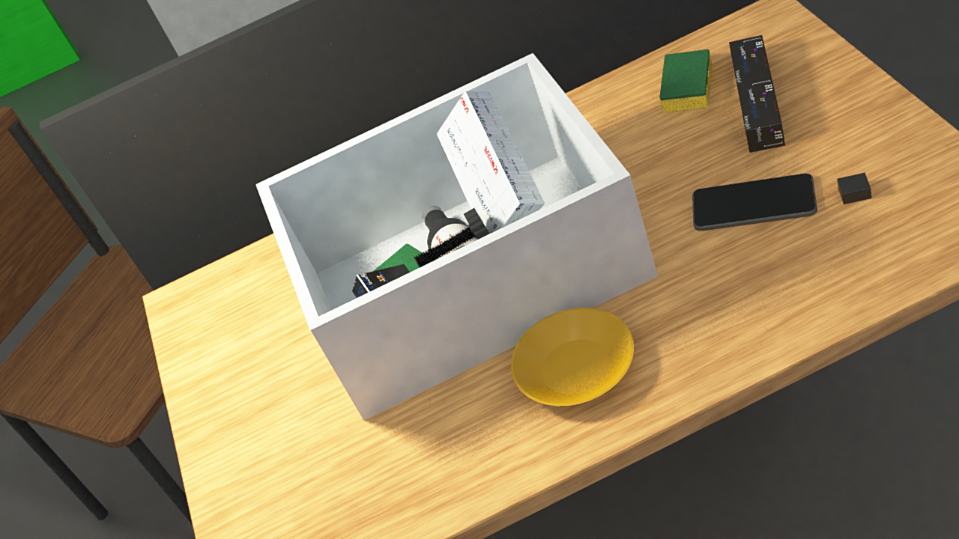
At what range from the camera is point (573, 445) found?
134.6 cm

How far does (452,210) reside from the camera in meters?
1.680

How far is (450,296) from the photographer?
4.555 feet

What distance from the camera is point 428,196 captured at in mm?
1657

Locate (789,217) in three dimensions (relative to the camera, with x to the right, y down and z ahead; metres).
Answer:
(0.380, -0.064, 1.484)

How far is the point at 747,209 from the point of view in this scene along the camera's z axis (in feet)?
4.947

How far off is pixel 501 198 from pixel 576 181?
219mm

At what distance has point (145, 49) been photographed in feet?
13.529

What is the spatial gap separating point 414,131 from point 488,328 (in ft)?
1.000

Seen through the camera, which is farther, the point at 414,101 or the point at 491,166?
the point at 414,101

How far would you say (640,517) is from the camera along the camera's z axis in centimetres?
229.4

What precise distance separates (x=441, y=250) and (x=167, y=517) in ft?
4.790

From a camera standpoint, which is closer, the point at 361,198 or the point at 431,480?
the point at 431,480

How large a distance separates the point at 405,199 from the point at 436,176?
5.3 centimetres

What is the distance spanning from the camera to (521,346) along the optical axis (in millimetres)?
1440

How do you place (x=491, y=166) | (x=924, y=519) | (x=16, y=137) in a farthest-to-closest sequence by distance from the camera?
1. (x=16, y=137)
2. (x=924, y=519)
3. (x=491, y=166)

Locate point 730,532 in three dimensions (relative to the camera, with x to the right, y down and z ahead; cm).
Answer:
(46.0, 48.2, 221.6)
